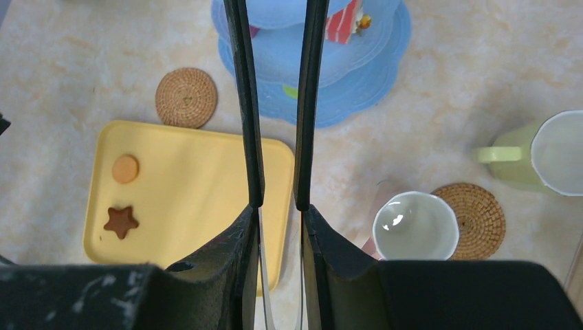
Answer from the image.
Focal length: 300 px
I'm trying to tell which is farther from the camera, the spot at pixel (514, 104) or the yellow-green cup @ (544, 155).
The spot at pixel (514, 104)
Measure the straight-line distance from the spot at pixel (104, 38) to the yellow-green cup @ (544, 155). In centimetres, please.
61.7cm
how far away is the spot at pixel (514, 104) from the spot at pixel (535, 125)
In centimetres, please.
11.2cm
The spot at pixel (511, 44) and the spot at pixel (104, 38): which one is nearer to the camera?
The spot at pixel (511, 44)
How do the spot at pixel (440, 31) and the spot at pixel (535, 125) compare, which is closer to the camera?
The spot at pixel (535, 125)
Along the viewing direction, how far away is the spot at pixel (480, 45) (centimetres)?
40.0cm
Report the depth value at the spot at pixel (449, 172). In centimetres, please.
40.0cm
